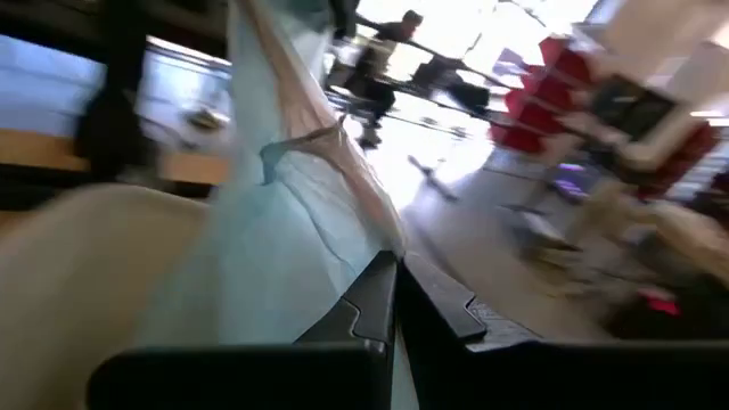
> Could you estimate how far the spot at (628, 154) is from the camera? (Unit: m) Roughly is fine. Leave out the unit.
2.6
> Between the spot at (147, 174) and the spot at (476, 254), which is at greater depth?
spot at (476, 254)
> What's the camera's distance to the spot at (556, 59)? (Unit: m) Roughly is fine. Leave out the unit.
4.0
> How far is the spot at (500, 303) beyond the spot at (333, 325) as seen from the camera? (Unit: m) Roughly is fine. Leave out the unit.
2.2
